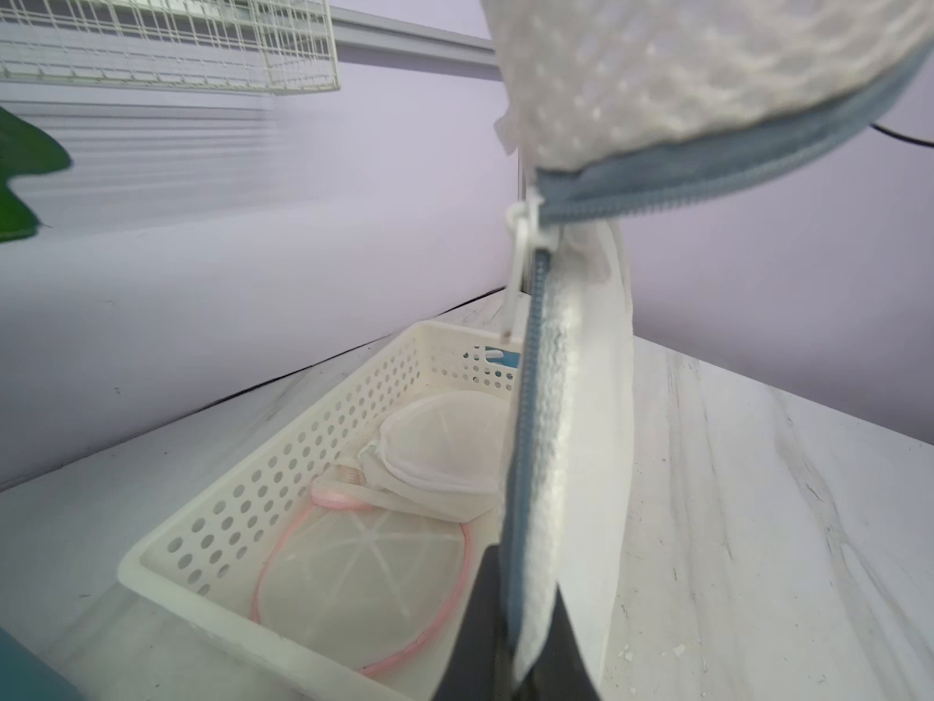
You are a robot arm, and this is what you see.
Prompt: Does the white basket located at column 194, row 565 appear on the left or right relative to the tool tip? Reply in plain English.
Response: Left, as far as I can tell.

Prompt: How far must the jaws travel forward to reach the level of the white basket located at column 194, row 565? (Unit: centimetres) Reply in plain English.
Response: Looks like 11.2 centimetres.

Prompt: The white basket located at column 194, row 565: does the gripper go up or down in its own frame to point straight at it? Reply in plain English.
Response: Go down.

